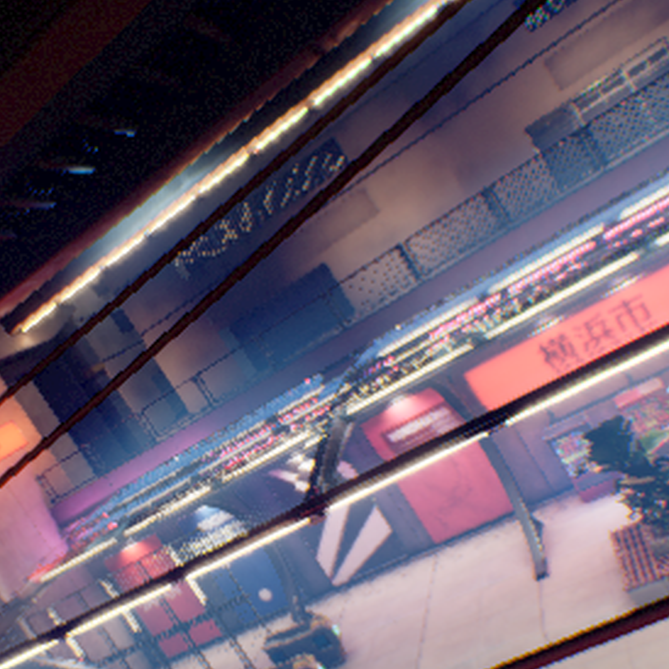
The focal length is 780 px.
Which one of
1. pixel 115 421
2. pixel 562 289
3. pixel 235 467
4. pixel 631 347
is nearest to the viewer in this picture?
pixel 631 347

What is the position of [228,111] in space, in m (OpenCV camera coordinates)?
(-3.03, -5.91, 21.92)

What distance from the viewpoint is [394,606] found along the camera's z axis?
859 inches

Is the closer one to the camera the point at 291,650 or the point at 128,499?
the point at 128,499

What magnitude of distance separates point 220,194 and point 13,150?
25.1m

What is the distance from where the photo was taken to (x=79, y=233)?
76.6 ft

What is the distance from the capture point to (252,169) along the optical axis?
144 feet

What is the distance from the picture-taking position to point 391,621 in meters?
21.0

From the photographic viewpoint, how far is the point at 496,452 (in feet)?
72.6

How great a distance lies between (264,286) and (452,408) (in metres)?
25.4

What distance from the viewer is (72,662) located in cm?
2226

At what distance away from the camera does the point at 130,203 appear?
23850 mm

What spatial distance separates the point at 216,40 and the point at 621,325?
12461mm

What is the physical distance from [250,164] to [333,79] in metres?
18.7

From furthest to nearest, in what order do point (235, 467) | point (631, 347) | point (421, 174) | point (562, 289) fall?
point (421, 174), point (235, 467), point (562, 289), point (631, 347)

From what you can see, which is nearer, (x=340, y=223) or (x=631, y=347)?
(x=631, y=347)

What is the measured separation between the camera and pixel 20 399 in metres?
33.1

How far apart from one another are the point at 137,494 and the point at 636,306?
13.2 meters

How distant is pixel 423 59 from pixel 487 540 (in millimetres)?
26491

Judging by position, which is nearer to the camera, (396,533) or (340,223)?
(396,533)

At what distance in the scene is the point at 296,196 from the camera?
4482 cm

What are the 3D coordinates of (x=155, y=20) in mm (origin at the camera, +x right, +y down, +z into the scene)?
(-4193, -7002, 18323)

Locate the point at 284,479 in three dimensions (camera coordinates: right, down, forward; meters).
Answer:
(-1.65, 4.63, 24.40)
